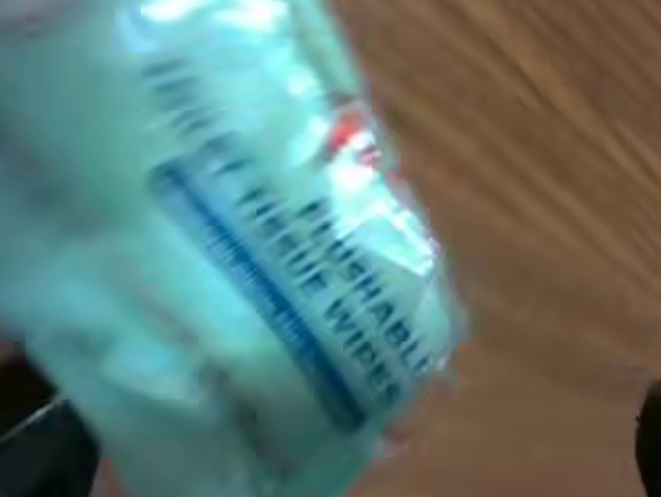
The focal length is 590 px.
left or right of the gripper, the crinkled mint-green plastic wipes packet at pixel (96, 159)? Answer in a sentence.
Relative to the end effector, the crinkled mint-green plastic wipes packet at pixel (96, 159) falls on the left.
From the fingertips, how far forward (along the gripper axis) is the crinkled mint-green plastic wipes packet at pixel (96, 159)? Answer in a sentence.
Moving straight along its axis, the tool tip reaches the level of the crinkled mint-green plastic wipes packet at pixel (96, 159) after 2.0 cm.
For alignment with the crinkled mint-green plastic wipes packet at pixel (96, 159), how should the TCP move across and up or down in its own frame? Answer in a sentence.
Aligning the claw with the crinkled mint-green plastic wipes packet at pixel (96, 159) in the end effector's frame takes 4.6 cm to the left and 3.7 cm up.
